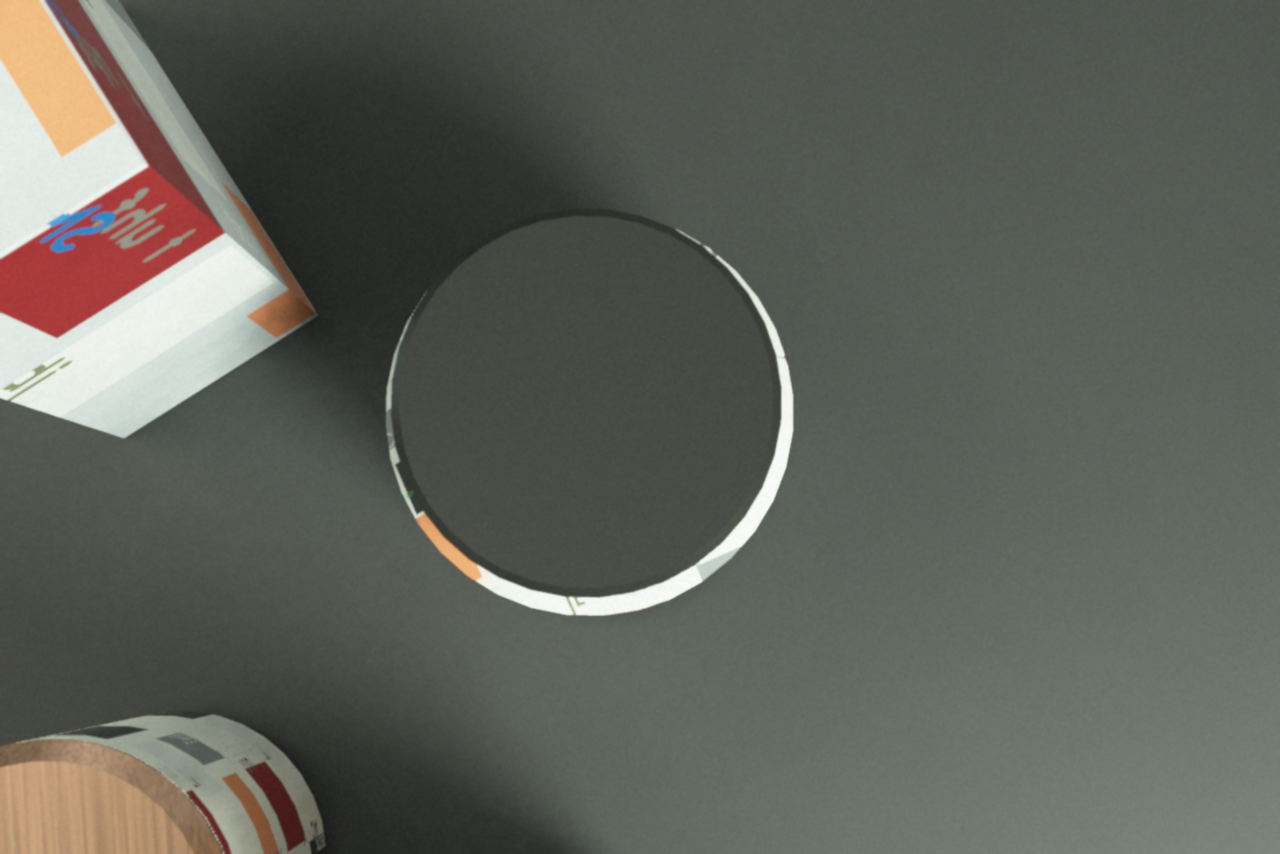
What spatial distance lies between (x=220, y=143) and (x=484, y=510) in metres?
0.159

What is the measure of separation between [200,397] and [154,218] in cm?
14.2

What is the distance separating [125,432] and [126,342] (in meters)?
0.075

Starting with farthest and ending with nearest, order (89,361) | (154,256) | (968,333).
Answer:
(968,333) > (89,361) > (154,256)

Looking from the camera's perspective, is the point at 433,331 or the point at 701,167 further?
the point at 701,167

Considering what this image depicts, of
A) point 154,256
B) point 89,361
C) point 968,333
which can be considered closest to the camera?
point 154,256

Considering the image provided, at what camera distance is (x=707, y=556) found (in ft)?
1.312

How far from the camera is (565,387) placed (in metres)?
0.387

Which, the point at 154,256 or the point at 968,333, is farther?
the point at 968,333

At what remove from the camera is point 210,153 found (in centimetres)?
47.1

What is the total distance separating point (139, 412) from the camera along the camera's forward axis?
0.467 m

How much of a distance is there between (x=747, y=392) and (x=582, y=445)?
0.036 m

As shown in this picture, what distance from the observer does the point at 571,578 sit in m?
0.383

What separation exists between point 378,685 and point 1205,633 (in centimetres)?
21.1

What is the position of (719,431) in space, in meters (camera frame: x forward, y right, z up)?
(0.386, 0.016, -0.001)

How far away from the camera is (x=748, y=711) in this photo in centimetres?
47.4

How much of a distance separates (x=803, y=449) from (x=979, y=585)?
0.057m

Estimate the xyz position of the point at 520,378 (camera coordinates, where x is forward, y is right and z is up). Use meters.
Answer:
(0.387, -0.025, 0.010)

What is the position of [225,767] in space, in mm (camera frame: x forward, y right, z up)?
(411, -91, -75)

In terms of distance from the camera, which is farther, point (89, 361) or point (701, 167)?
point (701, 167)

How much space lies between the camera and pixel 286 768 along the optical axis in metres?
0.459

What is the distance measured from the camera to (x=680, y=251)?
1.279ft

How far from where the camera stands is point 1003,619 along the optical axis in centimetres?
47.6
